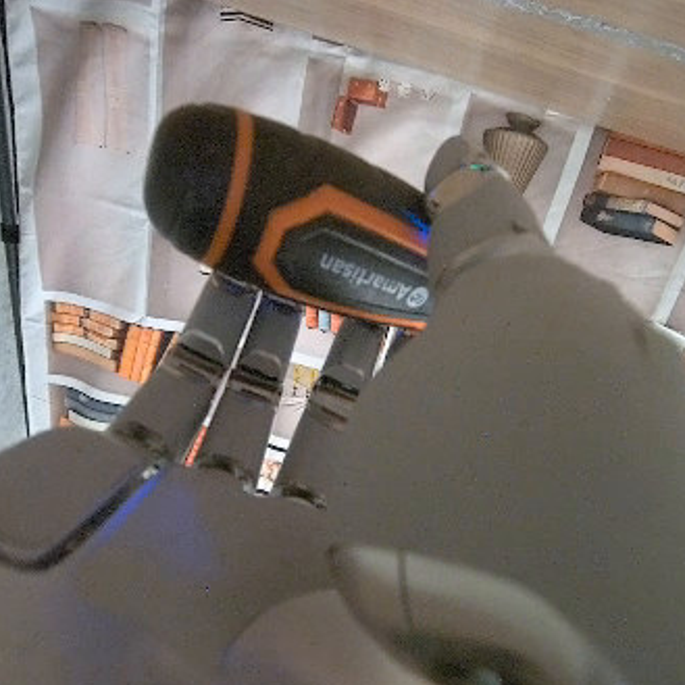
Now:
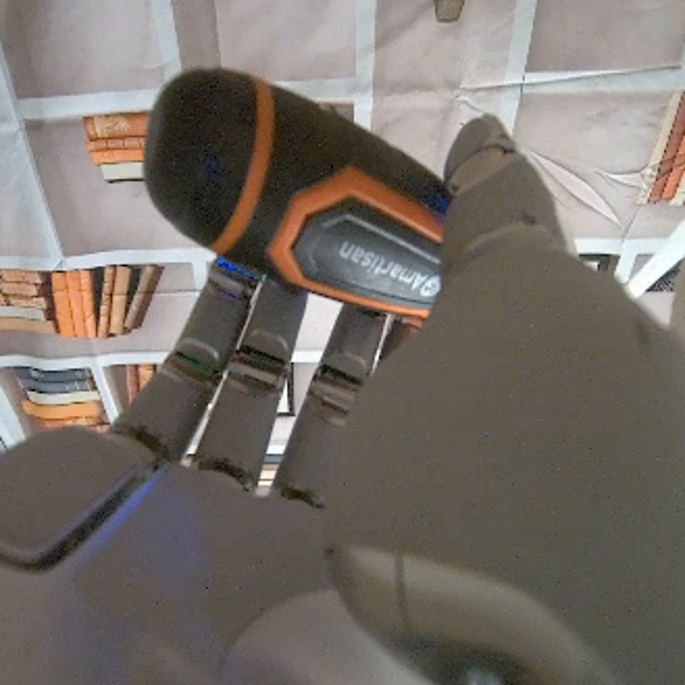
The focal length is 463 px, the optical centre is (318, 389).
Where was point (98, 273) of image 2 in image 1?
[168, 335]
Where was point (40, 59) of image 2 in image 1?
hidden
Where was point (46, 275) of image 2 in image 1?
[126, 325]
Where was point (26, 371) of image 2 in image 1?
[76, 394]
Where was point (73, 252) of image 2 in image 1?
[154, 314]
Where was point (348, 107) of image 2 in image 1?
hidden
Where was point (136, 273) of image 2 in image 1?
hidden
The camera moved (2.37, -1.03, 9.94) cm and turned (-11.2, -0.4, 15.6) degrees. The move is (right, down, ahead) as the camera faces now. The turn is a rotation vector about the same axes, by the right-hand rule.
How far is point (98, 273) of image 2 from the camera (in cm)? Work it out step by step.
Match in image 1: (168, 335)
Lens distortion: small, but non-square pixels can throw off triangulation
Depth ≈ 58.9 cm
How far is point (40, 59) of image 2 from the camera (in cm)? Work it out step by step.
Match in image 1: hidden, so can't triangulate
Depth ≈ 46.3 cm
